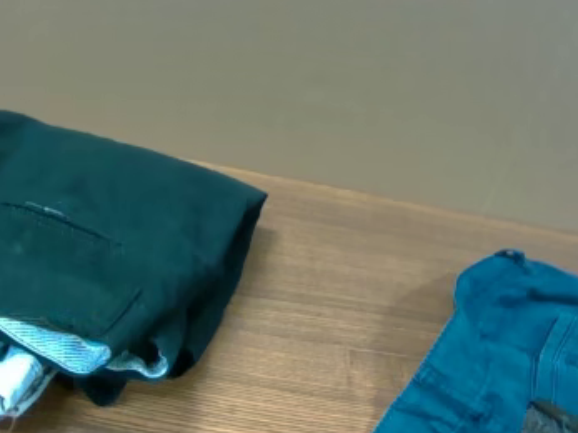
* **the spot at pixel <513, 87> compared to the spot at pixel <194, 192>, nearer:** The spot at pixel <194, 192>
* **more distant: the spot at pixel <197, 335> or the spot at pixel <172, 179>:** The spot at pixel <172, 179>
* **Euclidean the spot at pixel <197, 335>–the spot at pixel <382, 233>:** 27 centimetres
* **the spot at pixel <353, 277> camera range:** 47 centimetres
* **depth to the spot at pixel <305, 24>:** 55 centimetres
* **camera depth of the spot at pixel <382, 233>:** 55 centimetres
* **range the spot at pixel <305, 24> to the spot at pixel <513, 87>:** 23 centimetres
